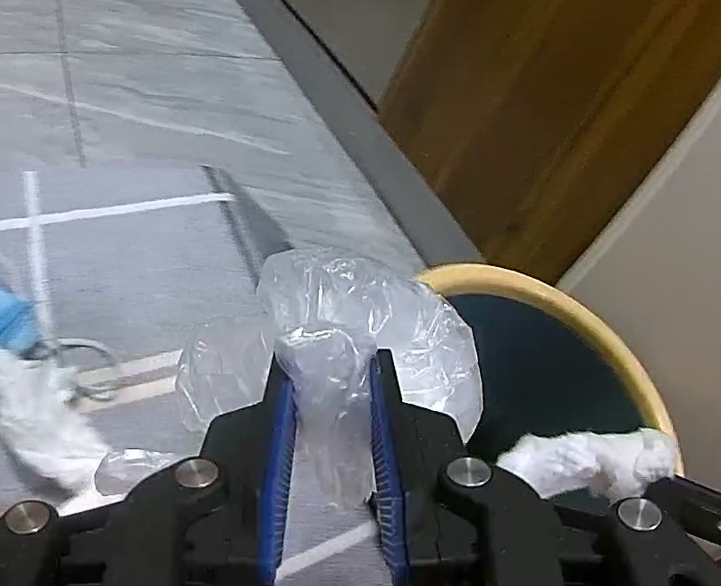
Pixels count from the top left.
**Find the depth of the spot at x=576, y=210. Answer in a sentence.**
The z-distance from the camera to the spot at x=576, y=210 is 582 millimetres.

**Determine whether the white tissue at x=37, y=414 is positioned farther from the camera than the spot at x=315, y=97.**
Nope.

**What depth does the camera see the grey checked tablecloth at x=127, y=262 at? Answer in a sentence.**
Relative to the camera, the grey checked tablecloth at x=127, y=262 sits at a depth of 315 millimetres.

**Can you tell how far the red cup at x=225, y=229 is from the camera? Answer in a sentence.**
I don't see the red cup anywhere in the frame.

